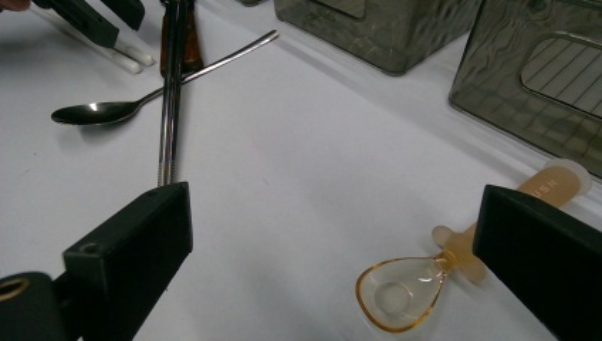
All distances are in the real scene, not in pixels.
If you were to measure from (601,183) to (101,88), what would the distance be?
0.337m

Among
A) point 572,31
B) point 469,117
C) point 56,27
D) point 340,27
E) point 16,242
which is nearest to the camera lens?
point 572,31

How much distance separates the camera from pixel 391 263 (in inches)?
5.41

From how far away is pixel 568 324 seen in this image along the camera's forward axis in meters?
0.064

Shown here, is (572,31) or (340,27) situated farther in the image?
(340,27)

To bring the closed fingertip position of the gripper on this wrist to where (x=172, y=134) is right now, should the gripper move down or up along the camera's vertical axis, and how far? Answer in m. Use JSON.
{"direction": "up", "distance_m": 0.030}

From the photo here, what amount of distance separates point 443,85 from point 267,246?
6.60 inches

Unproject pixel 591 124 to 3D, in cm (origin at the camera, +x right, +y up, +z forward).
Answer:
(14.3, 2.3, 15.1)

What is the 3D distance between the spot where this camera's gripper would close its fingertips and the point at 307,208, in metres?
0.053

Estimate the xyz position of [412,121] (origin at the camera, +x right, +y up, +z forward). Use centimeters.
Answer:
(7.2, 3.2, 19.9)

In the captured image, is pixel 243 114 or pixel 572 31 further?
pixel 243 114

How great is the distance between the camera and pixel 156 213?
71mm

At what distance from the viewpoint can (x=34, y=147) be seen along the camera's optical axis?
20.8cm

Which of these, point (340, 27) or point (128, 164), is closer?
point (128, 164)

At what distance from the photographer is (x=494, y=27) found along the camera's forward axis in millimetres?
160

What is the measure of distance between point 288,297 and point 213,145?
0.107 m

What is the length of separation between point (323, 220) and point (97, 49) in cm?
27.9

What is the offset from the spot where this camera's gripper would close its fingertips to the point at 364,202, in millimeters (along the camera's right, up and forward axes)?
(25, -10, 51)

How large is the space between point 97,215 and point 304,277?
12.0 centimetres

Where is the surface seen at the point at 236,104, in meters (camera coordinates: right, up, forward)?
(-0.046, 0.047, 0.222)

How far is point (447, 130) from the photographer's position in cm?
19.2

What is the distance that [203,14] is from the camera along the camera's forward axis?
318 mm

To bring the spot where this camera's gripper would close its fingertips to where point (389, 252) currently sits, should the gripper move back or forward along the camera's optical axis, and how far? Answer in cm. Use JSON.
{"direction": "forward", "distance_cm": 3.3}

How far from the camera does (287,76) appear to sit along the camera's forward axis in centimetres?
23.9

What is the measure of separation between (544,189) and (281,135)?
141mm

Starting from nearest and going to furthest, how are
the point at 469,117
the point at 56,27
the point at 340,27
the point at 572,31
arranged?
the point at 572,31 → the point at 469,117 → the point at 340,27 → the point at 56,27

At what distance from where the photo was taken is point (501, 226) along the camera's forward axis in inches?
3.10
